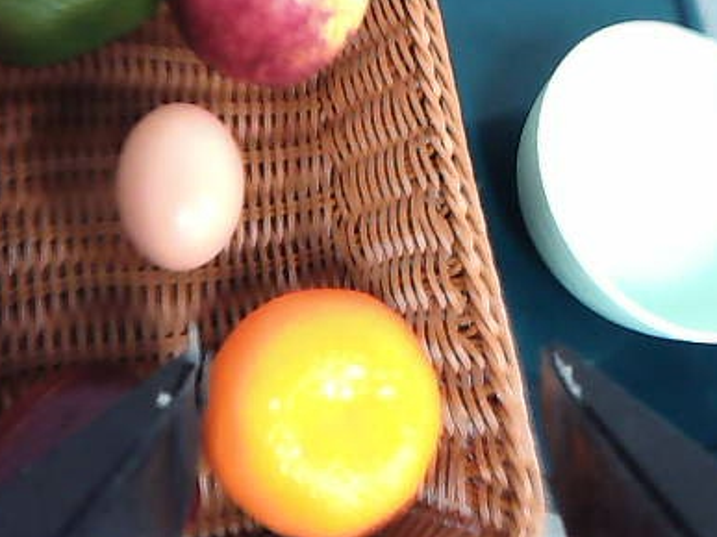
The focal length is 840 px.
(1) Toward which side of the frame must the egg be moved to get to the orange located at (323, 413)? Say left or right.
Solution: Right
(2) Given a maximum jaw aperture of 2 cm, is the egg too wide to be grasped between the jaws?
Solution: Yep
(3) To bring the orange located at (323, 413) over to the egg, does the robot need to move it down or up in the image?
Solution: Up
